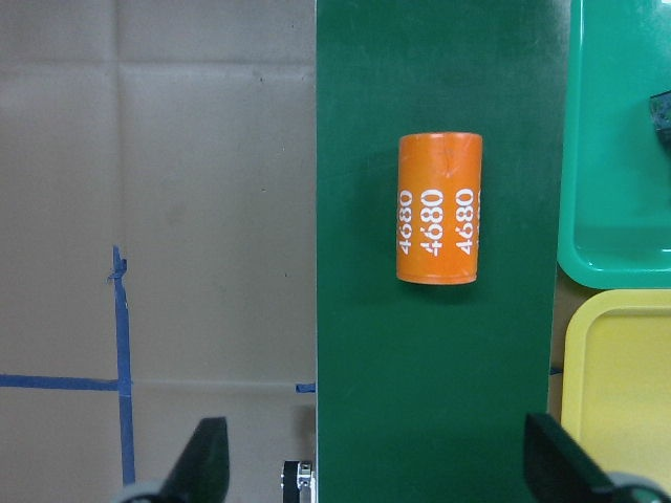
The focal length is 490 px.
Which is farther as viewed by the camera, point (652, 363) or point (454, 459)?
point (652, 363)

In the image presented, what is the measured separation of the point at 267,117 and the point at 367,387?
0.205m

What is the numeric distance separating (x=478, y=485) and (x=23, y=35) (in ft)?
1.486

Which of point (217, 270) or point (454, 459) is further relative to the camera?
point (217, 270)

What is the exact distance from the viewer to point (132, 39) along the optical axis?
0.357 meters

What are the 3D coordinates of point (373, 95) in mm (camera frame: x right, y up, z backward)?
(21, 92, -288)

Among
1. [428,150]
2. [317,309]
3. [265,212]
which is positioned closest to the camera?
[428,150]

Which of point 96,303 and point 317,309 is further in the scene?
point 96,303

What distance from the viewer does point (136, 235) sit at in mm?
375

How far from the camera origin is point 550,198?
29.4 cm

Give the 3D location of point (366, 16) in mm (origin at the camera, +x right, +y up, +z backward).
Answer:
(17, 137, -283)

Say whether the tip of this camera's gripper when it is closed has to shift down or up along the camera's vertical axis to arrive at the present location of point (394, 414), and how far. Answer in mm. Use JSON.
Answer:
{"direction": "down", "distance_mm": 47}

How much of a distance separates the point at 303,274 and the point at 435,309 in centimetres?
11.5

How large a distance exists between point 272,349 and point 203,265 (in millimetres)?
84

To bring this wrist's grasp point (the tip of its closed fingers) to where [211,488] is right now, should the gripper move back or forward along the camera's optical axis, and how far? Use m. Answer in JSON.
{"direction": "back", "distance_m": 0.032}

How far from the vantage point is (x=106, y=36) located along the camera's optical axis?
1.171 ft

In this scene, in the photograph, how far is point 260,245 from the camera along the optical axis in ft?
1.227

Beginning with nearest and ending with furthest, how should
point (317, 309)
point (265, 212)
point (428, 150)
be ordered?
point (428, 150) < point (317, 309) < point (265, 212)

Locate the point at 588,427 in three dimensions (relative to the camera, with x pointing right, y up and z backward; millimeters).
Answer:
(198, -139, -384)

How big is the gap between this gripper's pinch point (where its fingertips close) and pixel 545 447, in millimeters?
54

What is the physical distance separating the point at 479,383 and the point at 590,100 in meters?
0.220

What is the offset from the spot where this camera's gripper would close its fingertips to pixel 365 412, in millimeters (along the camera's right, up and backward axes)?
(6, -45, -152)

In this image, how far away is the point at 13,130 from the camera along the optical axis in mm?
367

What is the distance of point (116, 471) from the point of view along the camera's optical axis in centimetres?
40.0

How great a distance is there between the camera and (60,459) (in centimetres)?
40.0

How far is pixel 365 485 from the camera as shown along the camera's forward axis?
318mm

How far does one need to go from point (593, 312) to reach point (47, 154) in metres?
0.419
